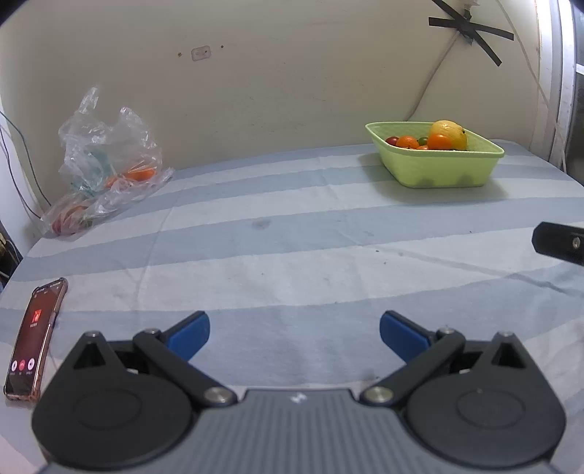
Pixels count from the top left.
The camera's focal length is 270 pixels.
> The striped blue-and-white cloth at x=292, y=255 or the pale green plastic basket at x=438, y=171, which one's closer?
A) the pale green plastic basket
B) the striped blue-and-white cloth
B
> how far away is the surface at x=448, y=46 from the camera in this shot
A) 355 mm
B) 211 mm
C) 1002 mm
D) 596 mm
A
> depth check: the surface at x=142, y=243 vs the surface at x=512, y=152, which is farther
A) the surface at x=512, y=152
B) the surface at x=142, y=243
A
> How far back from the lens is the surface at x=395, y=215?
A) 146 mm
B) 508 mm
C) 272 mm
C
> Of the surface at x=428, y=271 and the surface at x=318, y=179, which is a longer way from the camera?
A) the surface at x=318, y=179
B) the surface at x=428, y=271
A
